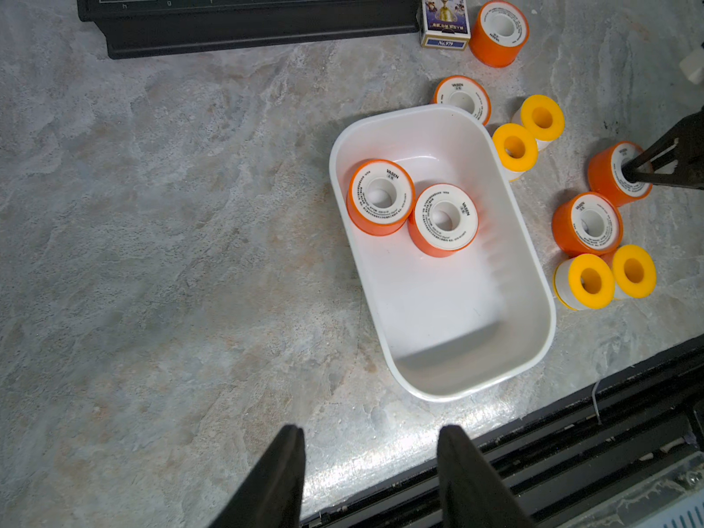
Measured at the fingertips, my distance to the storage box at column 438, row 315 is 9.0 inches.
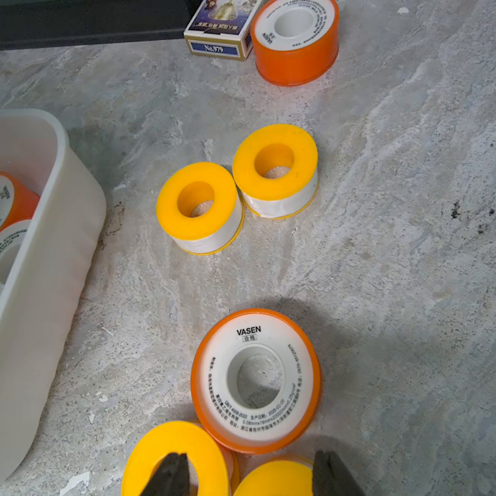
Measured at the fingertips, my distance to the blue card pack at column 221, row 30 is 12.3 inches.
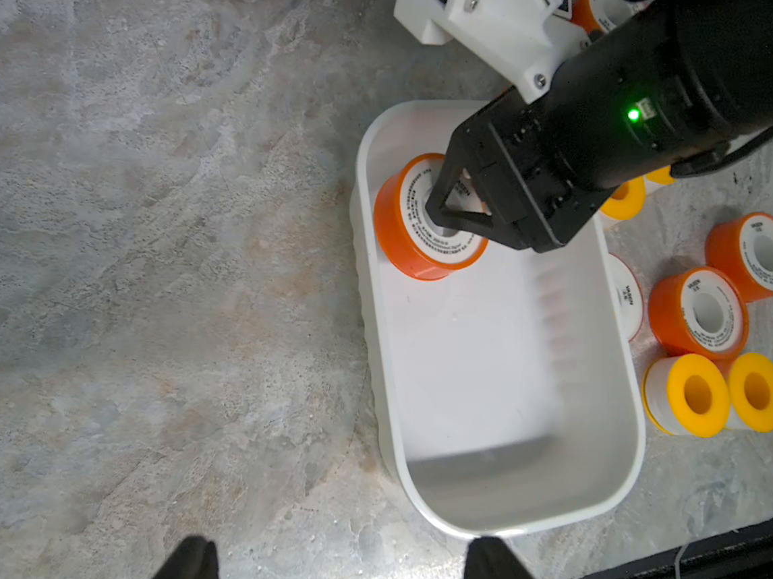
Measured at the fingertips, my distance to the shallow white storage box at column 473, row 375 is 9.7 inches.
